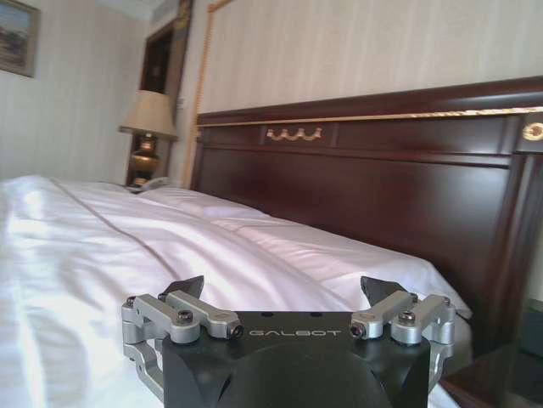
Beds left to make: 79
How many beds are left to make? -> There are 79 beds left to make.
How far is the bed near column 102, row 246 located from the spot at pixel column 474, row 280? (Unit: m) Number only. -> 0.90
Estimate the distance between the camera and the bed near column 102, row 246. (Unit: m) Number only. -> 0.56
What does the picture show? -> A robot gripper is in front of a bed with white bedding and a dark wooden headboard.
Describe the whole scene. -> A bed with rumpled white bedding stands against a dark, glossy wooden headboard with gold trim. Behind it are a lamp with a beige shade, pale striped walls and part of a framed picture. A black and silver gripper is at the bottom of the view.
